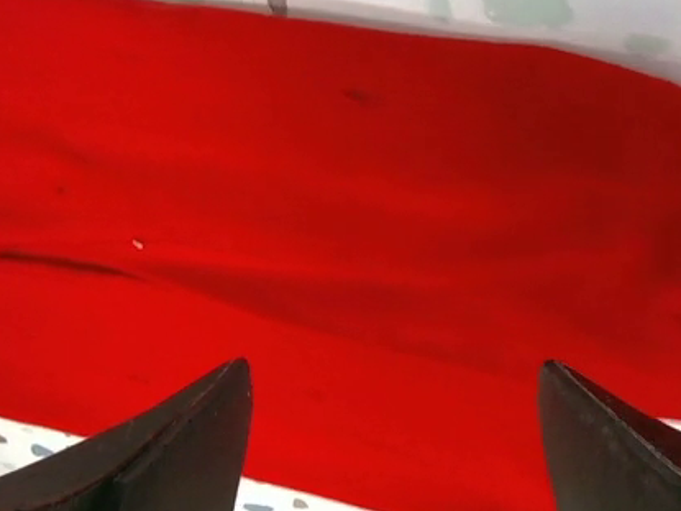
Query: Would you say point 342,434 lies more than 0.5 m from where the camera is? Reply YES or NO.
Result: NO.
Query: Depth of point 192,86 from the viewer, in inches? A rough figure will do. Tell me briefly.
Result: From where the picture was taken, point 192,86 is about 7 in away.
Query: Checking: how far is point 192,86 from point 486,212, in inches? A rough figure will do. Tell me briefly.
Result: The Euclidean distance from point 192,86 to point 486,212 measures 3 in.
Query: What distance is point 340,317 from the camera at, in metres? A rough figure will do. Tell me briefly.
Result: The distance from the camera to point 340,317 is 0.22 m.
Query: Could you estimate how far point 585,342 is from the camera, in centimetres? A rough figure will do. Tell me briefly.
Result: Point 585,342 sits 19 cm from the camera.
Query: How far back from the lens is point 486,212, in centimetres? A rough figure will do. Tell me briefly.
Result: From the viewpoint of this photo, point 486,212 is 17 cm away.
